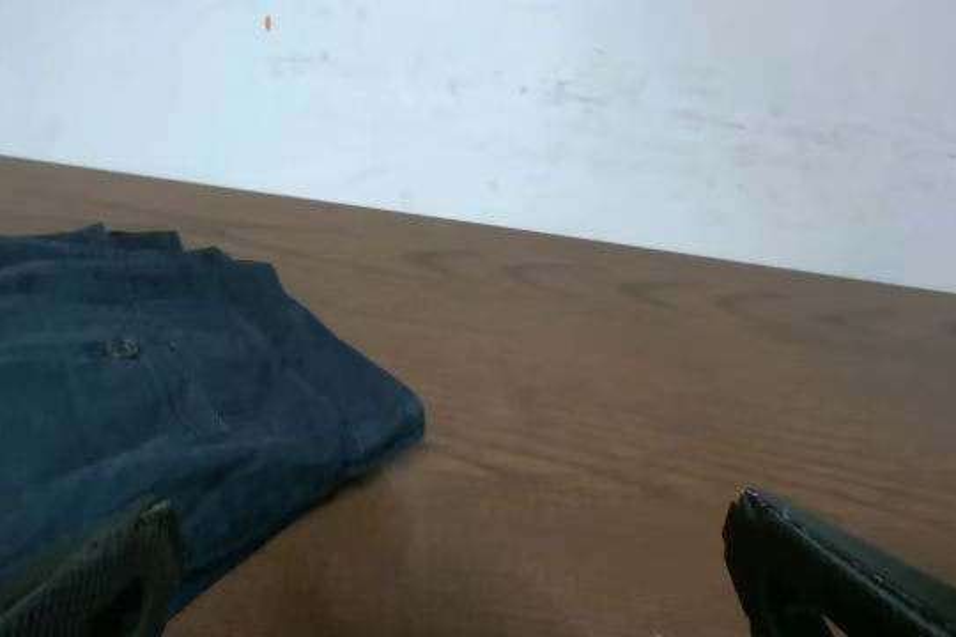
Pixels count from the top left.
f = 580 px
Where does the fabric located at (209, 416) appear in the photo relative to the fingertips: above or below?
above
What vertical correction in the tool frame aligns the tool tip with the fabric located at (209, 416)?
75 millimetres down
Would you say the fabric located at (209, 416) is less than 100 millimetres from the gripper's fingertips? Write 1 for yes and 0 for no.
0
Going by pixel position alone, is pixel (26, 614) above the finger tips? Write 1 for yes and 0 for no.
0
